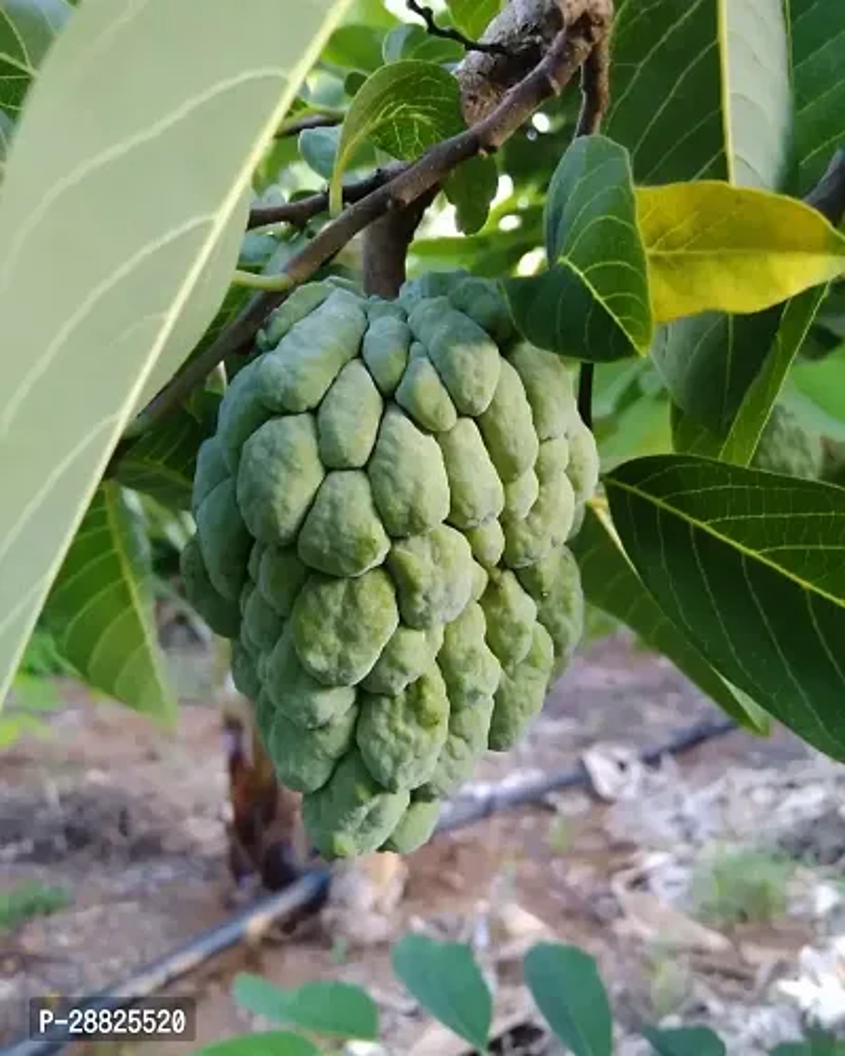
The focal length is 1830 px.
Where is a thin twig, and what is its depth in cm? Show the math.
Pixel: (396, 197)
Edges: (142, 412), (607, 24)
Size in the image = √((607 − 142)² + (412 − 24)²) = 606 px
Actual size ≈ 10.7 cm
Distance from the camera = focal length × actual size ÷ size in the image = 1830 × 10.7 ÷ 606 = 32.3 cm
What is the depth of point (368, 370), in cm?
30.3
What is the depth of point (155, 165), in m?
0.218
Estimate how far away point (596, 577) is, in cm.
40.6
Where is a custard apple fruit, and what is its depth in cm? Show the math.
Pixel: (391, 548)
Edges: (370, 847), (412, 281)
Size in the image = √((412 − 370)² + (847 − 281)²) = 568 px
Actual size ≈ 9.4 cm
Distance from the camera = focal length × actual size ÷ size in the image = 1830 × 9.4 ÷ 568 = 30.3 cm
